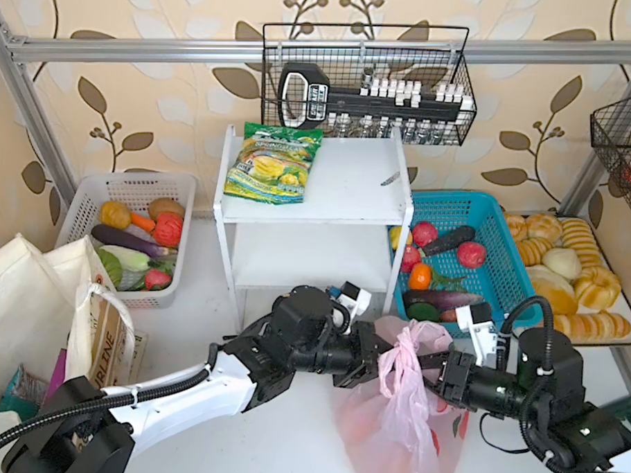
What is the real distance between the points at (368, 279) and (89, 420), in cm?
55.1
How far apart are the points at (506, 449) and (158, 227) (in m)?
0.783
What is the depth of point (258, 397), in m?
0.620
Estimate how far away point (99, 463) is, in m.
0.432
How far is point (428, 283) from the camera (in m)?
1.043
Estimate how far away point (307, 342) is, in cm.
64.9
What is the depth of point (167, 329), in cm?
104.9
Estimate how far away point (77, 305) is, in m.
0.744
